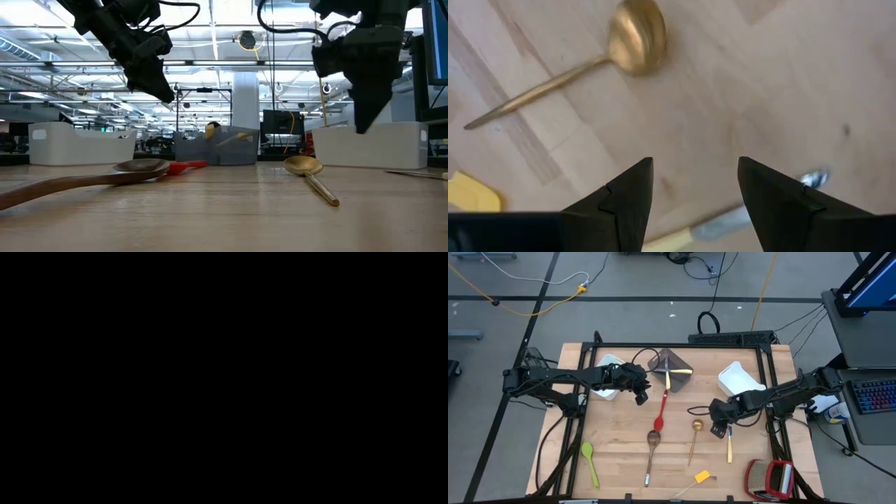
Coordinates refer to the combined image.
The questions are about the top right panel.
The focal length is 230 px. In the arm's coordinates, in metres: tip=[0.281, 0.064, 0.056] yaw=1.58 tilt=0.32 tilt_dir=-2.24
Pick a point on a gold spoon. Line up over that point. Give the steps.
Gold spoon: pixel (623, 42)
Where the gripper would land: (708, 138)
Error right in the picture ≈ -0.059 m
Error up in the picture ≈ 0.069 m
Picture right, in the arm's axes = (cos(yaw), sin(yaw)) = (cos(1.58), sin(1.58)) = (-0.009, 1.000)
Picture up, in the arm's axes = (-sin(yaw), cos(yaw)) = (-1.000, -0.009)
Move = error right × picture right + error up × picture up = -0.059 × (-0.009, 1.000) + 0.069 × (-1.000, -0.009) = (-0.068, -0.060) m
New position = tip + move = (0.281, 0.064) + (-0.068, -0.060) = (0.213, 0.004) m
Length of the move = √((-0.068)² + (-0.060)²) = 0.091 m
Lined up before the move (within 0.02 m)? 0.091 ≥ 0.02, so no
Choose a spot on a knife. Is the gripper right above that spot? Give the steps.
Knife: pixel (728, 224)
Where the gripper would land: (708, 138)
Error right in the picture ≈ 0.017 m
Error up in the picture ≈ -0.068 m
Picture right, in the arm's axes = (cos(yaw), sin(yaw)) = (cos(1.58), sin(1.58)) = (-0.009, 1.000)
Picture up, in the arm's axes = (-sin(yaw), cos(yaw)) = (-1.000, -0.009)
Move = error right × picture right + error up × picture up = 0.017 × (-0.009, 1.000) + (-0.068) × (-1.000, -0.009) = (0.068, 0.018) m
New position = tip + move = (0.281, 0.064) + (0.068, 0.018) = (0.349, 0.082) m
Length of the move = √(0.068² + 0.018²) = 0.070 m
Lined up (within 0.02 m)? 0.070 ≥ 0.02, so no
